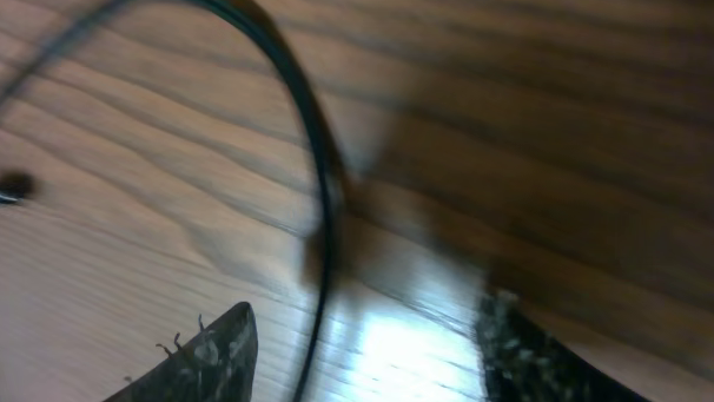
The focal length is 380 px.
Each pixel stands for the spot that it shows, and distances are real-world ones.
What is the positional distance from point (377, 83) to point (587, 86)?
45 mm

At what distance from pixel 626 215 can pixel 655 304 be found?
2.2cm

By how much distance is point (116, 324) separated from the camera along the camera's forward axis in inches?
5.74

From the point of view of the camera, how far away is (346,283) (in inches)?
4.25

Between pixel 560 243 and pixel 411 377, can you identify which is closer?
pixel 560 243

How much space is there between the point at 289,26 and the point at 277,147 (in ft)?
0.103

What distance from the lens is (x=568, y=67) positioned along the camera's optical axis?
79 mm

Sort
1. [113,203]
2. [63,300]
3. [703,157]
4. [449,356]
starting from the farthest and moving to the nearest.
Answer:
[63,300] > [113,203] > [449,356] > [703,157]

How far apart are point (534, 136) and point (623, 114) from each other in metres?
0.017

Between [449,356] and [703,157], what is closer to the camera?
[703,157]

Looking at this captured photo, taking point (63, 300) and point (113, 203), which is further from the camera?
point (63, 300)

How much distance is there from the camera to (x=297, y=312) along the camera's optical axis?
0.116m

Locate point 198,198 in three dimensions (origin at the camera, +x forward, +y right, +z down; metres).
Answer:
(0.119, -0.049, -0.001)

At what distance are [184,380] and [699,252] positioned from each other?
4.10 inches

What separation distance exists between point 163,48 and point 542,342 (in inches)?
4.84

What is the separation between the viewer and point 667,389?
0.086 metres

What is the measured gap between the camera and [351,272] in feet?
0.349

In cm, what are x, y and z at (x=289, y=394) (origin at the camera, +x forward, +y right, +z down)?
(12.4, -2.2, 6.3)

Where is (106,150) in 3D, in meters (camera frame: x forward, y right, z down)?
(0.128, -0.084, -0.017)

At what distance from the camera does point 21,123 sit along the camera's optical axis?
5.46 inches

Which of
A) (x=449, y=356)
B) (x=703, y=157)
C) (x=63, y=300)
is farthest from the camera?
(x=63, y=300)

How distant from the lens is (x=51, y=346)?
16.3cm

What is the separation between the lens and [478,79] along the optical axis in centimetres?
8.5
